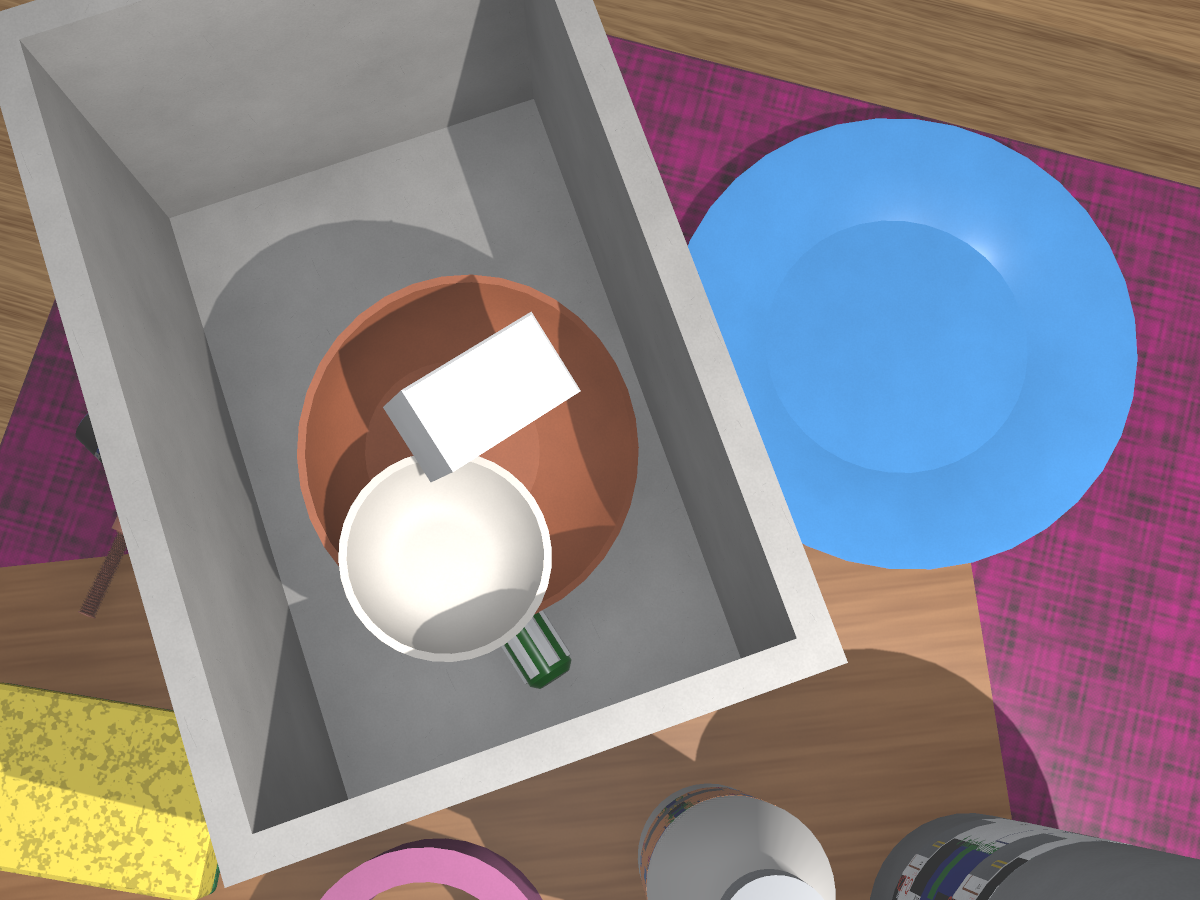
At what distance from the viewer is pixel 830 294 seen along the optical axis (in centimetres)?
62.6

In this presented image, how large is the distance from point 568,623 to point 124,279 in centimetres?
22.9

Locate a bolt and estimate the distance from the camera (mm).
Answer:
[105,573], 596 mm

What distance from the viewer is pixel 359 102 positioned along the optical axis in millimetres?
593

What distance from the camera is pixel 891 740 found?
0.591 meters

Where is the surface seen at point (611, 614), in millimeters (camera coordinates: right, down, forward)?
(5, 71, 598)

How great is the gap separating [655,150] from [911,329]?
144mm

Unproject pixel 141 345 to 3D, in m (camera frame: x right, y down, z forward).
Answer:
(-0.163, -0.037, 0.494)

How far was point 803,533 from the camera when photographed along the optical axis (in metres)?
0.592

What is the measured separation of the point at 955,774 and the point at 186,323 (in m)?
0.377

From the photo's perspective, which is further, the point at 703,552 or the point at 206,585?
the point at 703,552

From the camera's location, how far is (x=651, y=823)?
54.9 cm

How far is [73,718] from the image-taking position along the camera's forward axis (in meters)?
0.563

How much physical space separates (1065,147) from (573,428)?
3.118 ft

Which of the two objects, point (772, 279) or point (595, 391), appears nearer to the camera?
point (595, 391)

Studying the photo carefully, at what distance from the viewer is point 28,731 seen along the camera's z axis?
0.562 meters

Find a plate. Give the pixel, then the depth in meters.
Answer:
(919,338), 0.622 meters

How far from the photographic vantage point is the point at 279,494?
60.9 centimetres

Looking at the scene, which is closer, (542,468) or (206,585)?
(206,585)
